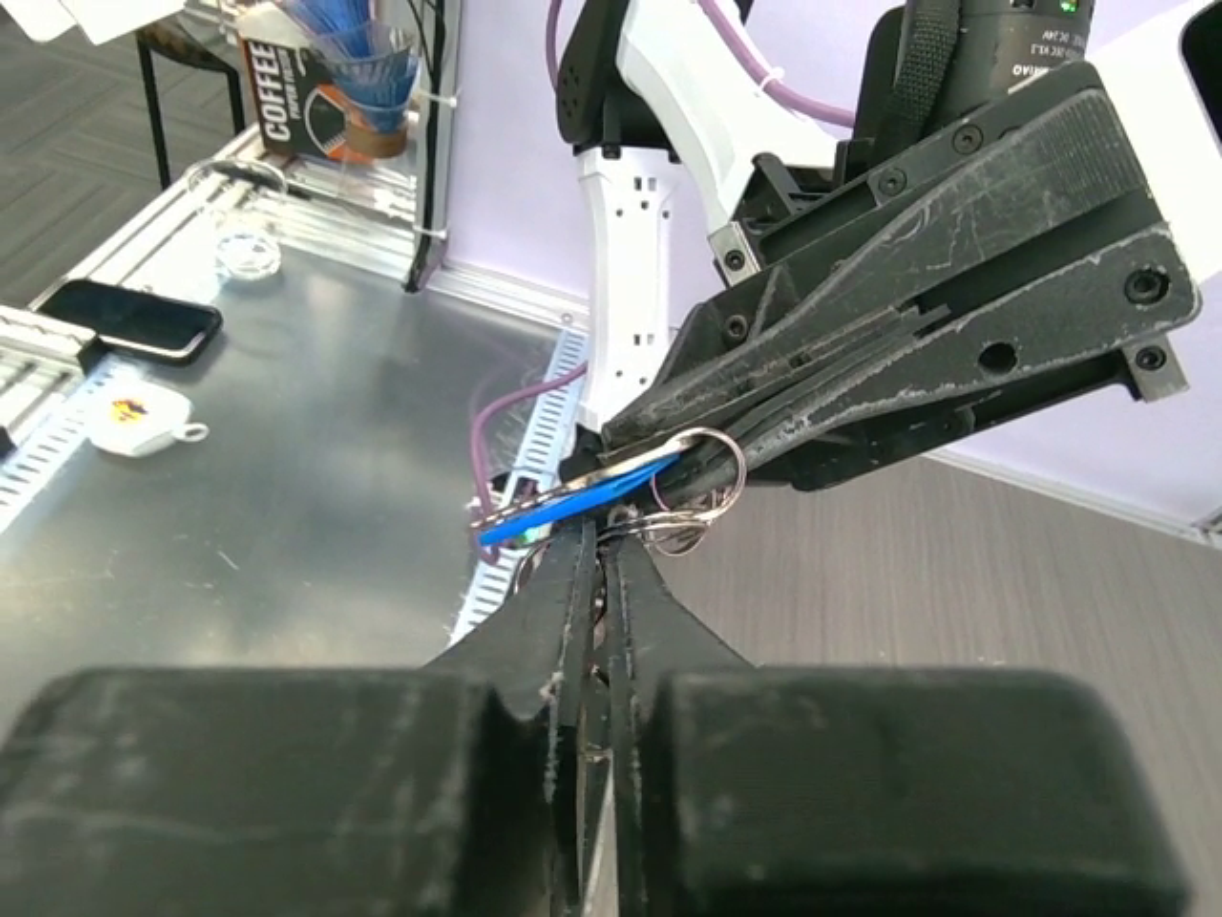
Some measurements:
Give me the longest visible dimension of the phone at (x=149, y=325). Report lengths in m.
0.146 m
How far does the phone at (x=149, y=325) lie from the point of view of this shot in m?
0.670 m
